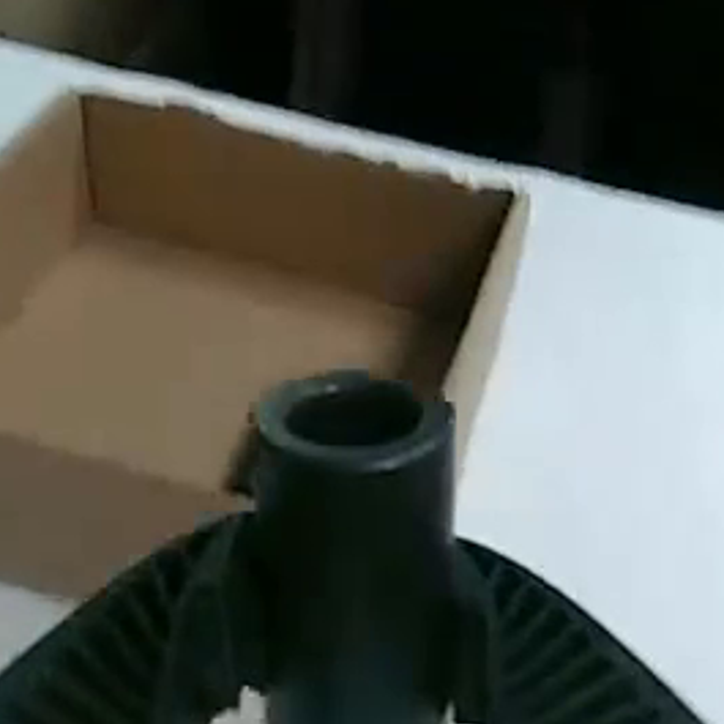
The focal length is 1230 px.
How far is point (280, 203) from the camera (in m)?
0.400
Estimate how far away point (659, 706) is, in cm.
10.5
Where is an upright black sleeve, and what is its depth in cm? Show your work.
Position in the image: (353, 547)
Endpoints: (252, 584), (456, 568)
Size in the image = √((456 − 252)² + (584 − 568)²) = 205 px
True size ≈ 2.2 cm
Depth = focal length × true size / size in the image = 1230 × 2.2 / 205 = 13.2 cm
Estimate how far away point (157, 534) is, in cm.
28.2
